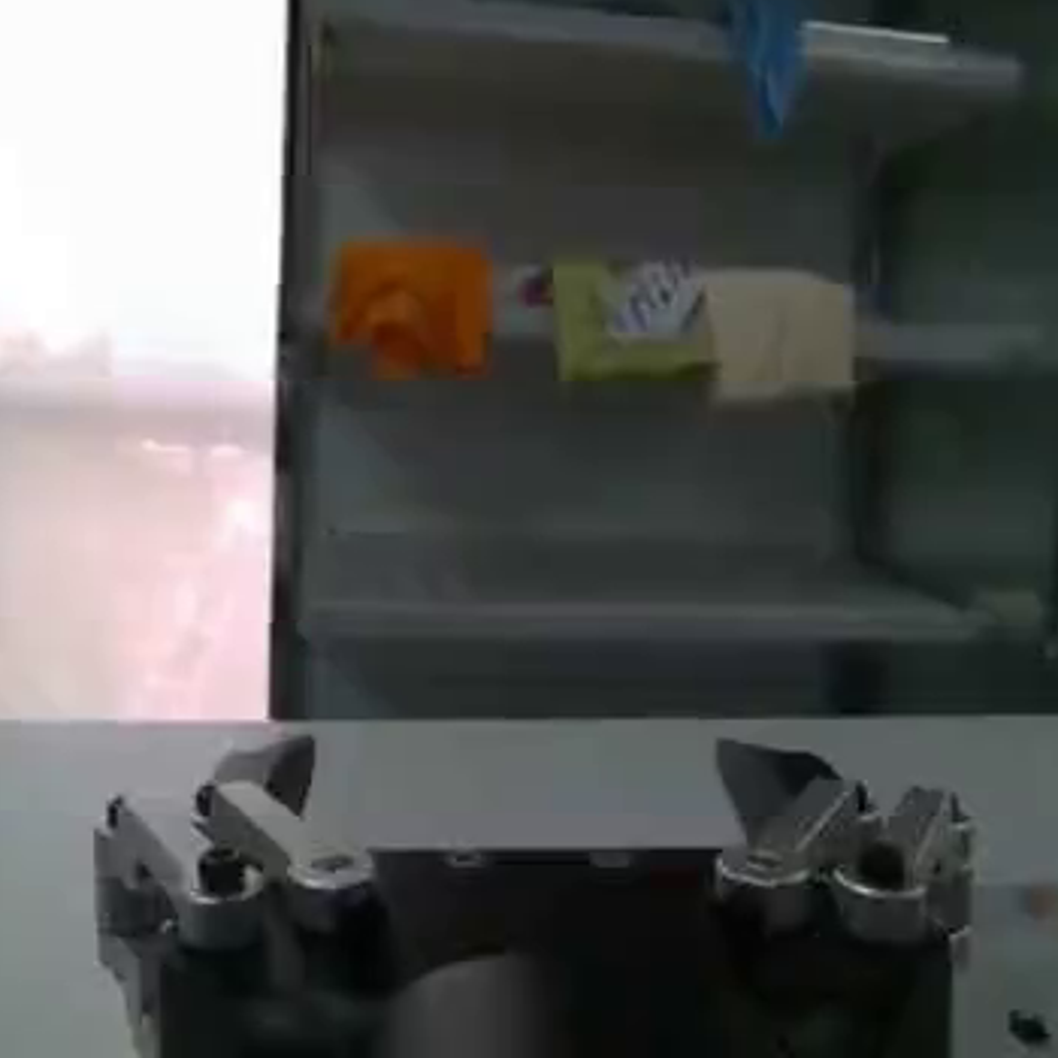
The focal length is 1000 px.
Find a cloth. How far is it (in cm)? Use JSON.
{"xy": [412, 288], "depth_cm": 113.0}
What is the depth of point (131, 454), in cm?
168.7
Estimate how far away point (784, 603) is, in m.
1.316
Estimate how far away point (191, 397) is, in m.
1.674
